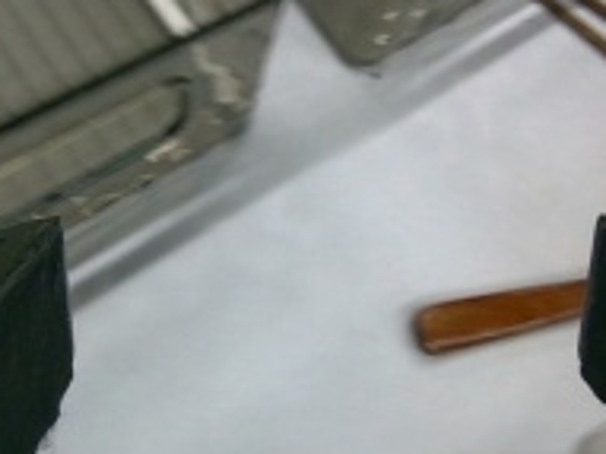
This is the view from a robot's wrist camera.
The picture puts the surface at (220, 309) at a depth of 21.3cm.
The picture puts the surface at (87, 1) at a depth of 23.8cm.
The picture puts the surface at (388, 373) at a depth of 21.6cm.
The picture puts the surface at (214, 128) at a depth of 21.4cm.
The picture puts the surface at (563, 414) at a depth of 22.2cm.
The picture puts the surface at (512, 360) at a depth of 22.5cm.
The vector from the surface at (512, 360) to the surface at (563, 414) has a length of 2.2cm.
